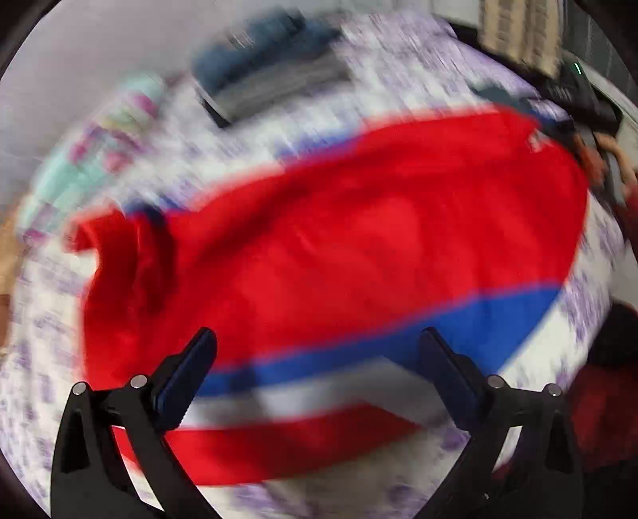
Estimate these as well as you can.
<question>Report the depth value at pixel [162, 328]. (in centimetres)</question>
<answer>About 15.0 cm.</answer>
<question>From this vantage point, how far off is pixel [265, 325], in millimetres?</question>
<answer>About 151 mm.</answer>
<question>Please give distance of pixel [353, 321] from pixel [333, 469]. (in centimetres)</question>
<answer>About 9.3 cm.</answer>
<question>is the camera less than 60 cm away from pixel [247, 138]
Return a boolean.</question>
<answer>True</answer>
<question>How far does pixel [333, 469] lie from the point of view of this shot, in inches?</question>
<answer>About 4.0 in.</answer>
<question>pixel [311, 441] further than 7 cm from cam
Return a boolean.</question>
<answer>True</answer>
